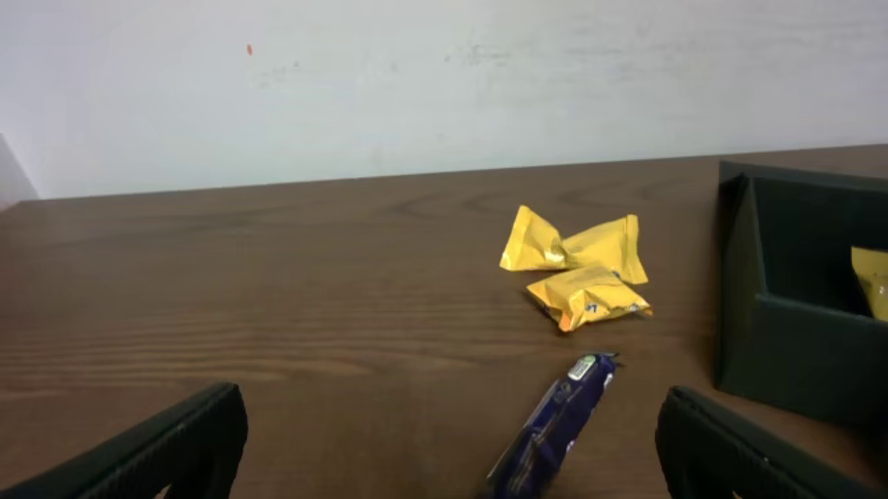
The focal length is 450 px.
[request] Hand frame: the shiny blue plastic snack packet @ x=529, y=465's up/down offset from the tool axis?
[A] 12 centimeters up
[B] 12 centimeters down
[reply] B
[request] You're trying to reach the shiny blue plastic snack packet. Move left or right?
[A] right
[B] left
[reply] A
[request] How big is the gap between the gripper tips and the dark box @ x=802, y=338?
[A] 24 centimeters
[B] 14 centimeters
[reply] A
